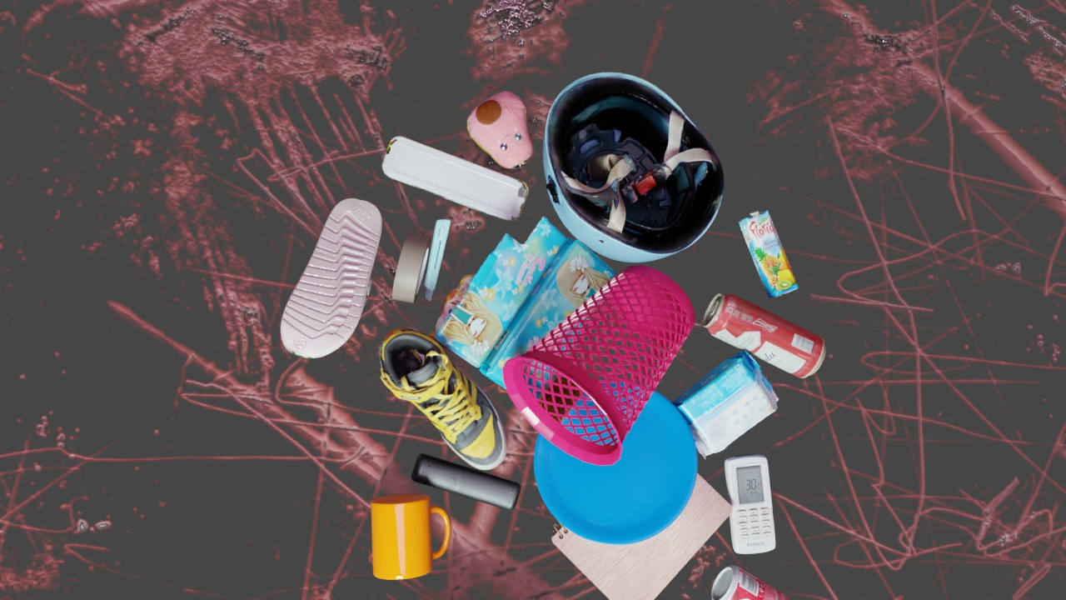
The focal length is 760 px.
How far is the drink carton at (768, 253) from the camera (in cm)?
112.5
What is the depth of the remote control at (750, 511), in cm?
109.7
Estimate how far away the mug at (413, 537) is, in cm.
102.9
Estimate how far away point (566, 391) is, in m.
1.075
